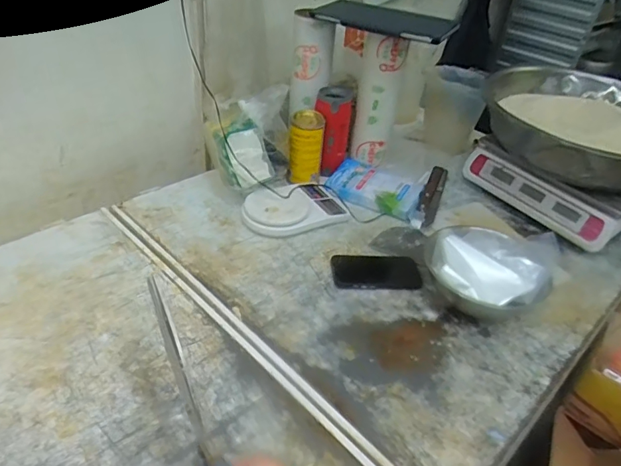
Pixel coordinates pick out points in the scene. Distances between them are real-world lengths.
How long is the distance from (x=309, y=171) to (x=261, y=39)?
0.30 m

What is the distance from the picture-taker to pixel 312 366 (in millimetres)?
670

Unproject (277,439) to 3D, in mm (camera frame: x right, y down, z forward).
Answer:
(-40, 248, 581)

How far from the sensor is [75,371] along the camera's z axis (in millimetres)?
632

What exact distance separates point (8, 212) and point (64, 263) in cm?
22.9

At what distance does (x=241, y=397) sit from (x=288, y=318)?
0.497 feet

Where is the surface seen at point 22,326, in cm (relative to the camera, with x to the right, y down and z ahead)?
(-40.8, 13.3, 68.3)

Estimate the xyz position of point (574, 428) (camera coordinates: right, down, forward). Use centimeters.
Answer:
(58.8, 43.6, 107.5)

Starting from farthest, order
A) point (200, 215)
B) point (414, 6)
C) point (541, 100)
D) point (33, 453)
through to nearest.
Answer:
point (414, 6) → point (541, 100) → point (200, 215) → point (33, 453)

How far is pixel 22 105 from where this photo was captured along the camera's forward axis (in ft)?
2.80

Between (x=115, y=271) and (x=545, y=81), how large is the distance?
1.11 metres

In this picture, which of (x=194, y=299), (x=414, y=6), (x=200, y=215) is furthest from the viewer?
(x=414, y=6)

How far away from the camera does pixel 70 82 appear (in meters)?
0.90

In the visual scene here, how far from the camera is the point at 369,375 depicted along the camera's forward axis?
0.67 metres

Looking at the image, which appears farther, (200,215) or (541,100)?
(541,100)

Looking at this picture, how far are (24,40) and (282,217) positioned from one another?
531 mm

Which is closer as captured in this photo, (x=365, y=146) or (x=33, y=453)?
(x=33, y=453)

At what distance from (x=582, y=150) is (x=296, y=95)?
1.918 ft

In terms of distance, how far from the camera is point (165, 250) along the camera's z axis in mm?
839

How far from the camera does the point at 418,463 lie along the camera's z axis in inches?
22.76

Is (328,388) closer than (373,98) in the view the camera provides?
Yes

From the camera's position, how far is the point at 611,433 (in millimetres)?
1009

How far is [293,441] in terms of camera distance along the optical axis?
57.9cm
